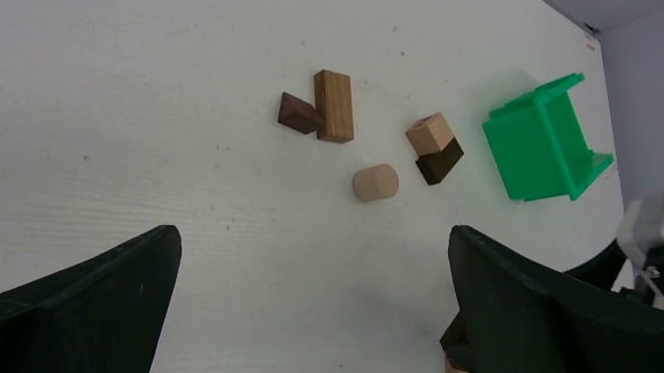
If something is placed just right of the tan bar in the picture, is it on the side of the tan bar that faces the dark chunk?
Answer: yes
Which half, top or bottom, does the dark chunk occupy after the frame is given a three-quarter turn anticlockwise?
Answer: bottom
